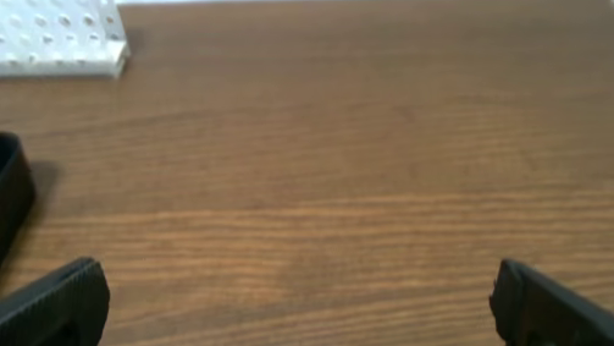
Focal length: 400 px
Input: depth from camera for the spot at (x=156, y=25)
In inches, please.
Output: Around 19.4 inches.
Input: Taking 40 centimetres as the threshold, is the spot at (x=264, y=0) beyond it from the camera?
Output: Yes.
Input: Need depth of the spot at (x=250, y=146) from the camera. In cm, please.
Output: Around 33.2 centimetres.
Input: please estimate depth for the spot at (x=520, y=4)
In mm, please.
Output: Around 560 millimetres.
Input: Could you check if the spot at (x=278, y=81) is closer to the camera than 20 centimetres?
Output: No.
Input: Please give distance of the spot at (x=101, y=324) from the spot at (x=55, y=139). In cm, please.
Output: Around 29.4 centimetres.
